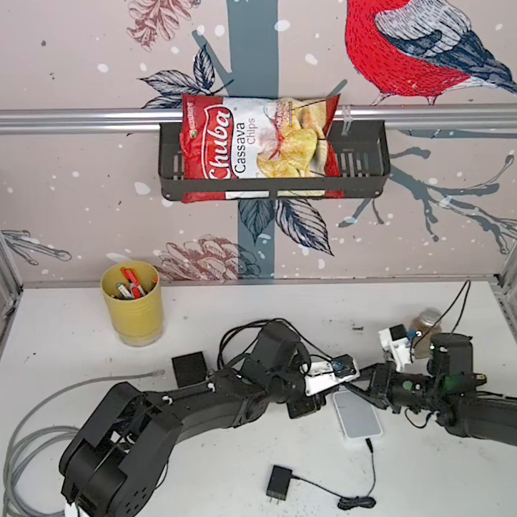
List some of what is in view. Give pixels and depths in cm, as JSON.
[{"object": "yellow pen cup", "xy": [134, 300], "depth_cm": 100.4}, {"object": "red cassava chips bag", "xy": [221, 136], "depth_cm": 88.7}]
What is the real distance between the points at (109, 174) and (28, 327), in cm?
38.8
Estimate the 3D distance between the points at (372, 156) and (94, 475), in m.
0.74
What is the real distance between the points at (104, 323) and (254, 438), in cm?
39.8
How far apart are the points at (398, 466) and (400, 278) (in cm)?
51.5
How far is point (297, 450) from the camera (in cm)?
96.3
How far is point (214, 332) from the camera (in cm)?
113.0
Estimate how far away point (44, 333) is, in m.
1.14
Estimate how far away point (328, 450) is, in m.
0.96
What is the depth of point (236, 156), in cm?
89.8
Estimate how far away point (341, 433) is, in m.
0.97
